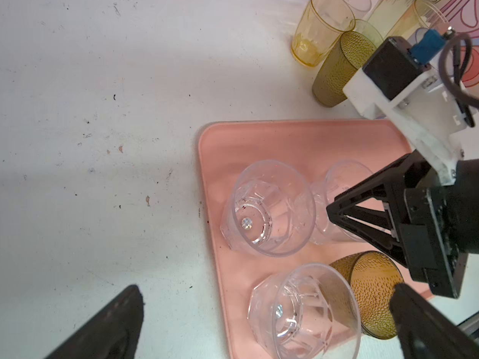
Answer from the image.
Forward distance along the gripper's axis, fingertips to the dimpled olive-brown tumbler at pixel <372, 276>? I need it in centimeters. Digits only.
11.4

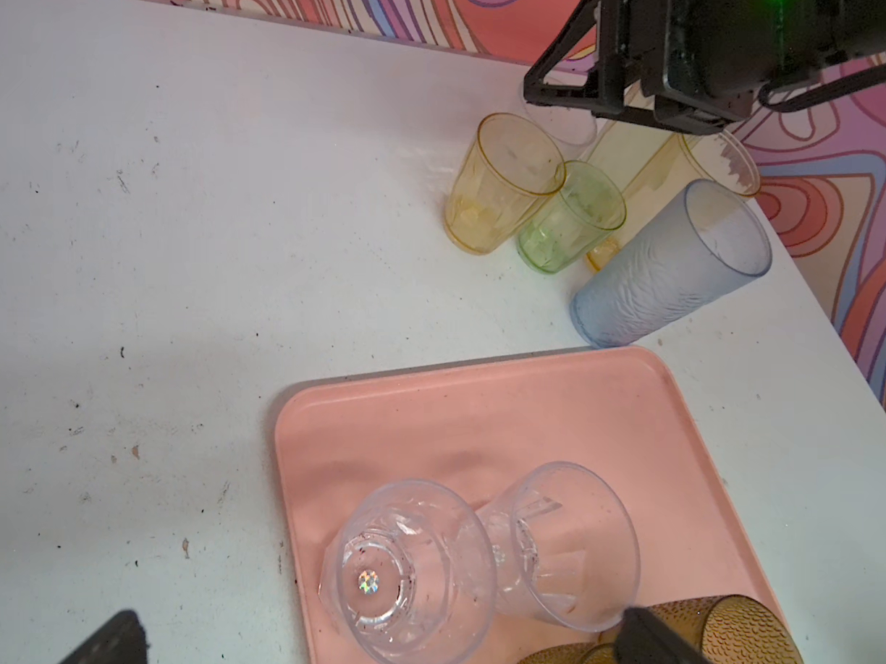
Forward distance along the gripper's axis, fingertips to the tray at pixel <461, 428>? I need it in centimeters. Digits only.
25.3

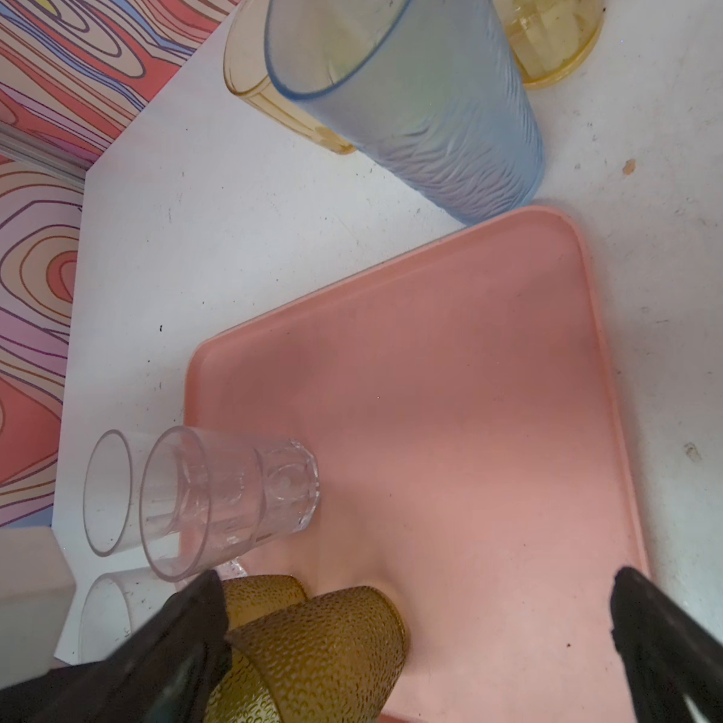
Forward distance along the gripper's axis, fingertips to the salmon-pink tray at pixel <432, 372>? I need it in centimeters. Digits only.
17.0

